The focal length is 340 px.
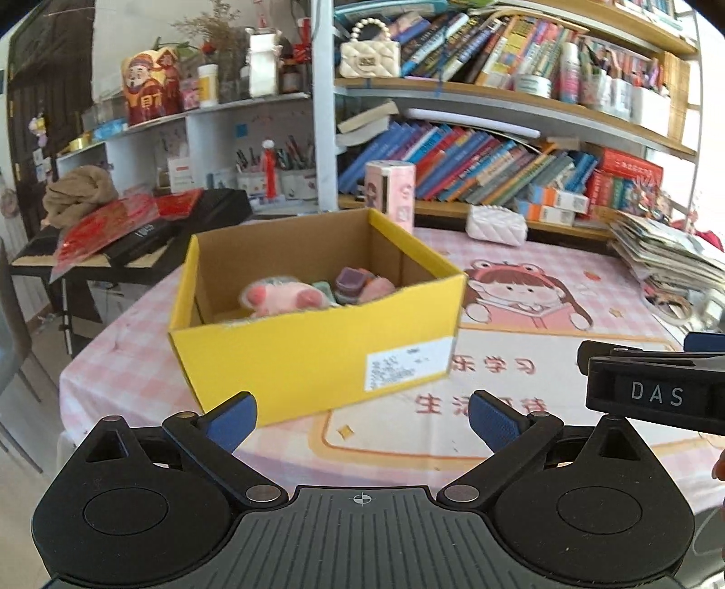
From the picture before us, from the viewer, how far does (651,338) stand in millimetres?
379

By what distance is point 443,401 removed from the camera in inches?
12.14

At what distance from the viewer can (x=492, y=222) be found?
618mm

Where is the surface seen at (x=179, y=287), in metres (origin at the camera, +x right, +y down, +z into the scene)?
(-0.157, -0.021, 0.257)

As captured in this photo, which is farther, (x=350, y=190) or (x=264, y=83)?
(x=350, y=190)

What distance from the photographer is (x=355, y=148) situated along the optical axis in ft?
2.46

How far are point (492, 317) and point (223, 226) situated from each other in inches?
23.93

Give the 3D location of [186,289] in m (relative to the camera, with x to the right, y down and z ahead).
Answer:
(-0.156, -0.020, 0.267)

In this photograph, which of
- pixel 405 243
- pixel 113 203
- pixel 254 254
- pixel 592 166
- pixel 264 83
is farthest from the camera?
pixel 113 203

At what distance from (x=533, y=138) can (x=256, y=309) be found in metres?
0.73

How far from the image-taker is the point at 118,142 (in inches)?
32.19

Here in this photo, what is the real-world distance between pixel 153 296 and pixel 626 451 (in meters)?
0.59

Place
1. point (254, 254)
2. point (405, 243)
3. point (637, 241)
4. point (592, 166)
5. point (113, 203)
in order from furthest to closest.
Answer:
1. point (113, 203)
2. point (592, 166)
3. point (637, 241)
4. point (254, 254)
5. point (405, 243)

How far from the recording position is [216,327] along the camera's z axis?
21.3cm

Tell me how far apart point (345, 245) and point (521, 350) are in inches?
10.27

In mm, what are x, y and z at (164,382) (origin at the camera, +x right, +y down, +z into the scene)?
(-219, 76, 319)

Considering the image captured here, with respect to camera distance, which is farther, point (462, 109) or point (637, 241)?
point (462, 109)

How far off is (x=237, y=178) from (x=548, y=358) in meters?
0.93

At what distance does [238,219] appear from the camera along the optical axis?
76.5 cm

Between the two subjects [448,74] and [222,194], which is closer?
[448,74]

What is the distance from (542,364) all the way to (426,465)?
0.630 ft

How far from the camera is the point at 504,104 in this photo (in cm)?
63.7

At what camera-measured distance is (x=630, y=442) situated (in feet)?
0.21
